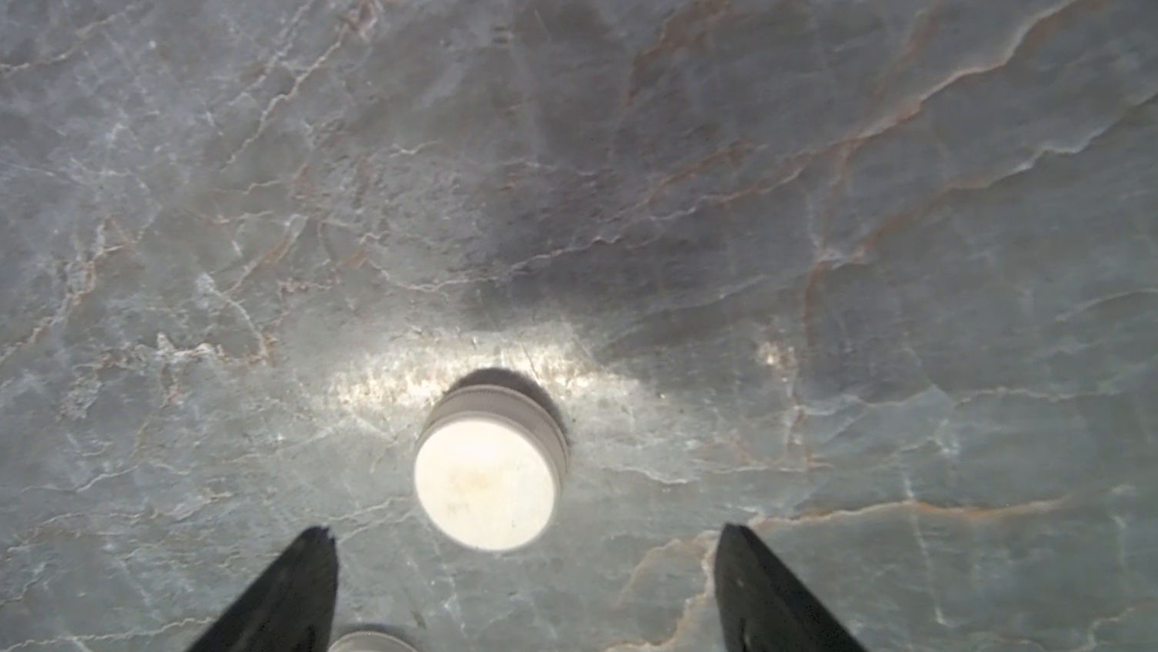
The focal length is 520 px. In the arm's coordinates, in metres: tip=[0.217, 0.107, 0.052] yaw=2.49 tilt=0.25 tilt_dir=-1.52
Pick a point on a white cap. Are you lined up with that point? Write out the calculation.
White cap: pixel (489, 453)
Spot straight below the gripper: (547, 451)
Gap right in the picture ≈ -0.014 m
Gap up in the picture ≈ -0.001 m
Picture right, in the arm's axes = (cos(yaw), sin(yaw)) = (cos(2.49), sin(2.49)) = (-0.795, 0.606)
Picture up, in the arm's axes = (-sin(yaw), cos(yaw)) = (-0.606, -0.795)
Move = gap right × picture right + gap up × picture up = -0.014 × (-0.795, 0.606) + (-0.001) × (-0.606, -0.795) = (0.012, -0.008) m
Goal = tip + move = (0.217, 0.107) + (0.012, -0.008) = (0.229, 0.099) m
Length of the move = √(0.012² + (-0.008)²) = 0.014 m
Lined up (within 0.02 m)? 0.014 < 0.02, so yes
